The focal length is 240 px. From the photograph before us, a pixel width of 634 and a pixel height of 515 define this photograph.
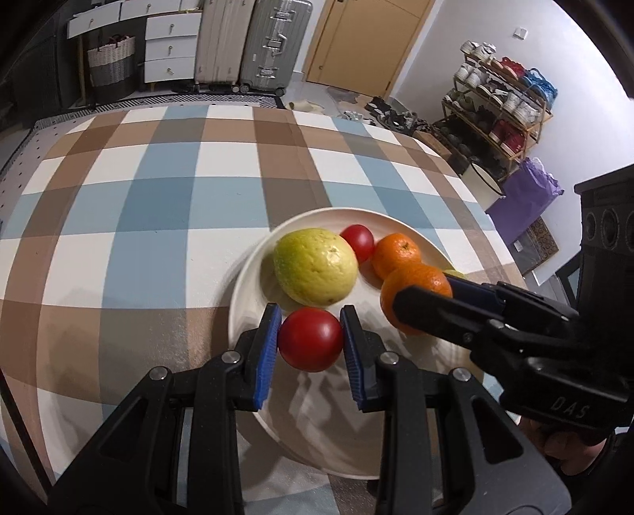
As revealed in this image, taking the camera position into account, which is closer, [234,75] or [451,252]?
[451,252]

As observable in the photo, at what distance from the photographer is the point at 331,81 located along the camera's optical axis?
2137 millimetres

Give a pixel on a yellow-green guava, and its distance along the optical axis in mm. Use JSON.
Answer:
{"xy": [313, 271], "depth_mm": 150}

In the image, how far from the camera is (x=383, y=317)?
0.197 meters

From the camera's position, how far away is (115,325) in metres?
0.129

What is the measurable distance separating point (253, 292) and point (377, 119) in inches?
84.04

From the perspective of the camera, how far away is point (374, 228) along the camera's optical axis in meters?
0.234

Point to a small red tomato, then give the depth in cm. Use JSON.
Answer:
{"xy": [359, 242], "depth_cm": 20.4}

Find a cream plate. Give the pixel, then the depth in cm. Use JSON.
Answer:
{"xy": [254, 277], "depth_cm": 16.7}

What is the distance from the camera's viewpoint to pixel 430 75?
1.801 metres

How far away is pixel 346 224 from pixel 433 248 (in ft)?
0.317

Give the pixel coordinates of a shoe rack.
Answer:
(499,103)

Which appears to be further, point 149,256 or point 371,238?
point 371,238

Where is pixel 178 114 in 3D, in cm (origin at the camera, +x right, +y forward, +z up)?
(-20.9, 30.2, 21.1)

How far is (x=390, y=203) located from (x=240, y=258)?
20.8 cm

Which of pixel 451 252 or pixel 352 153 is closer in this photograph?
pixel 451 252

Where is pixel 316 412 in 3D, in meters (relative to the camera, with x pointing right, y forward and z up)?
(0.004, 0.138, -0.111)

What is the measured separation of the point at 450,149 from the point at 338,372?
1.847 meters

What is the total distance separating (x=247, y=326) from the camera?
15.1cm

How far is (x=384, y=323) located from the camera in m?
0.194

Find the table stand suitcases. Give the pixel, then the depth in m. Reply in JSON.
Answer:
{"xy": [254, 44], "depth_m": 1.272}

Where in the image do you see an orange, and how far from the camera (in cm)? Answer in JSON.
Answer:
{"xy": [415, 275], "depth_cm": 14.2}

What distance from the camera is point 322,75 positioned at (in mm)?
2076
